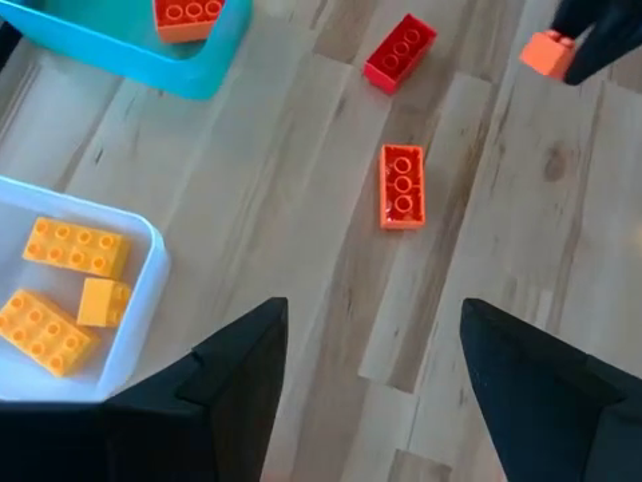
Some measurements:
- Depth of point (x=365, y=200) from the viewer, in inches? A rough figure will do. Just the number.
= 14
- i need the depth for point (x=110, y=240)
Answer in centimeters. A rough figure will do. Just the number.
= 32
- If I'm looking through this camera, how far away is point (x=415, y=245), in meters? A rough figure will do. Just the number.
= 0.35
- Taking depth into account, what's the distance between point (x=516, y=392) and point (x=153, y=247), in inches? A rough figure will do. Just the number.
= 10
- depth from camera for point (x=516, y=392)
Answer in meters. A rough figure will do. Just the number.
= 0.08
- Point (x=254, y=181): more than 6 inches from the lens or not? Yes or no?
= yes
